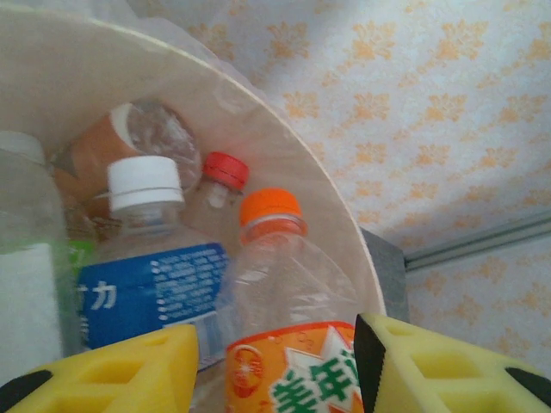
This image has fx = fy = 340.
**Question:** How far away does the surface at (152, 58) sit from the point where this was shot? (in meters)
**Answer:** 0.170 m

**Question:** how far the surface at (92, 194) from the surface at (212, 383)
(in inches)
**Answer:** 4.7 in

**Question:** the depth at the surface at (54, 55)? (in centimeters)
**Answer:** 14.7 cm

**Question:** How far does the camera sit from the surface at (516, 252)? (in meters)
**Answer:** 0.639 m

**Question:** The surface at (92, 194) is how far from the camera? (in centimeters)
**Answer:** 18.3 cm

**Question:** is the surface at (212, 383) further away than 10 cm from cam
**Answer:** Yes

